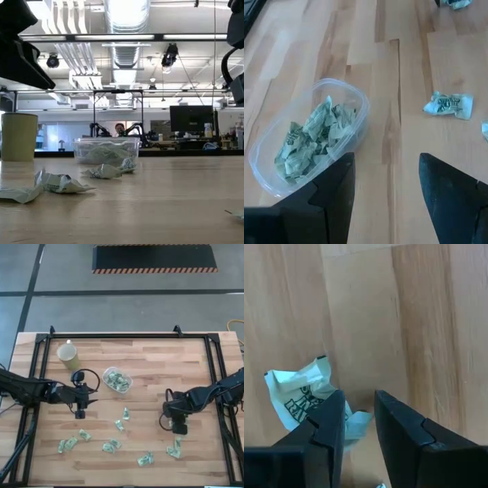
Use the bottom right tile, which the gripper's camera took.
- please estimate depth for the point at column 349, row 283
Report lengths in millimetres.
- 101 mm or so.
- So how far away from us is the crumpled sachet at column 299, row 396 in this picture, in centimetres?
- The camera is 10.5 cm from the crumpled sachet at column 299, row 396.
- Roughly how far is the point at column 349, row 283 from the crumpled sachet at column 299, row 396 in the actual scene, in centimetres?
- Estimated: 5.6 cm.
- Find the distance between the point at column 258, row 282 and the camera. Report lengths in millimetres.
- The camera is 101 mm from the point at column 258, row 282.
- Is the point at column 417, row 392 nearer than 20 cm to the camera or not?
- yes
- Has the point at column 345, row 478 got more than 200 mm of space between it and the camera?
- no
